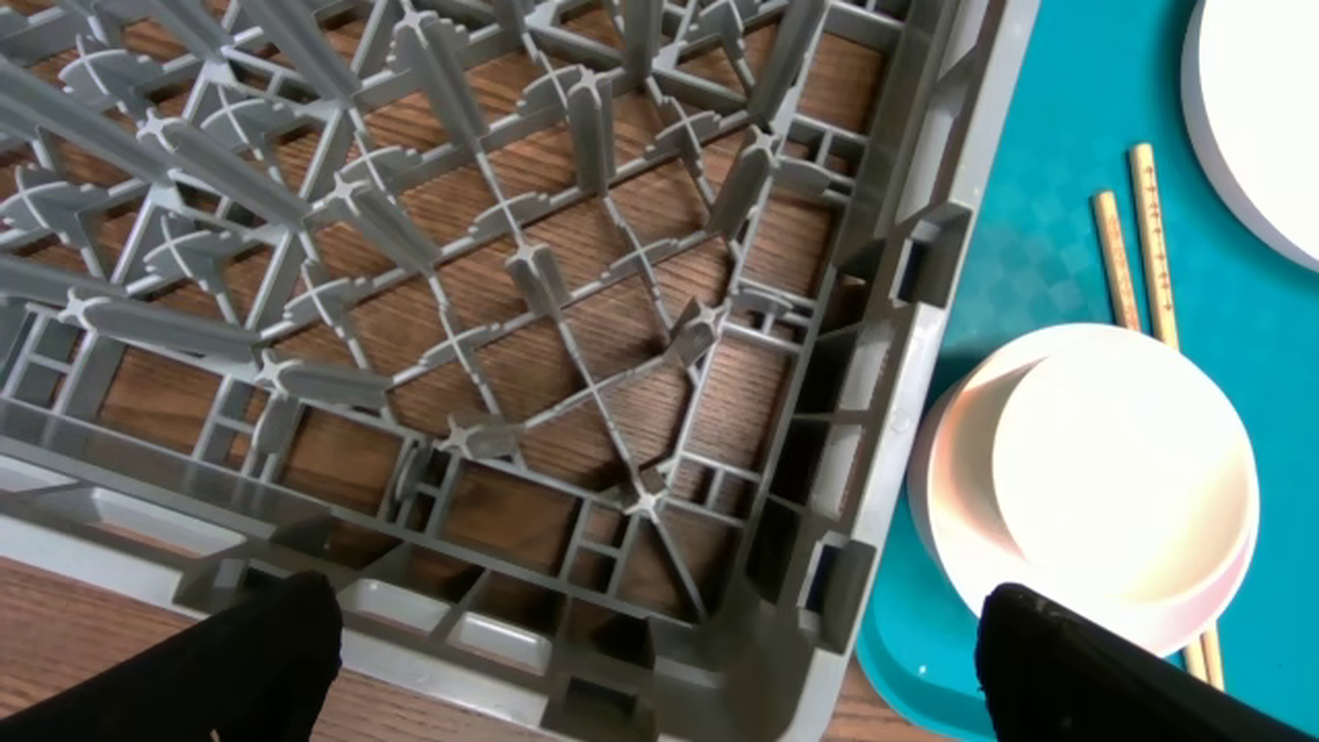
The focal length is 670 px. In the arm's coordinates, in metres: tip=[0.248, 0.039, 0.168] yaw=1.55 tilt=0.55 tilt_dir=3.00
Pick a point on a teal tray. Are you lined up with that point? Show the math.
Teal tray: pixel (1097, 104)
Where the gripper would land: (627, 501)
Error right in the picture ≈ 0.205 m
Error up in the picture ≈ 0.170 m
Picture right, in the arm's axes = (cos(yaw), sin(yaw)) = (cos(1.55), sin(1.55)) = (0.021, 1.000)
Picture up, in the arm's axes = (-sin(yaw), cos(yaw)) = (-1.000, 0.021)
Move = error right × picture right + error up × picture up = 0.205 × (0.021, 1.000) + 0.170 × (-1.000, 0.021) = (-0.166, 0.209) m
Target = tip + move = (0.248, 0.039) + (-0.166, 0.209) = (0.082, 0.248) m
Distance to move = √((-0.166)² + 0.209²) = 0.267 m
Lined up (within 0.02 m)? 0.267 ≥ 0.02, so no
